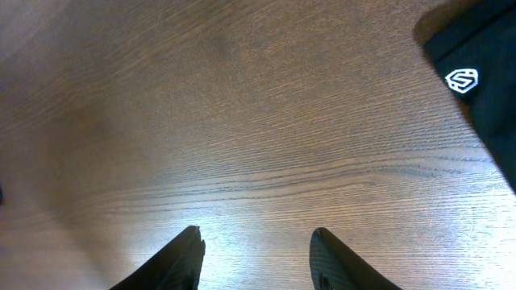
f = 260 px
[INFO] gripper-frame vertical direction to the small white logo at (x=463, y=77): up
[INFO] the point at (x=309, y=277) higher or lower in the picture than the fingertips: lower
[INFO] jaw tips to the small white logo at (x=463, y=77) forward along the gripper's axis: 10.0 cm
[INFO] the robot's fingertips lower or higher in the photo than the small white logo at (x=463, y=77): lower
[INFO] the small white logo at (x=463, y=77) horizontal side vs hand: right
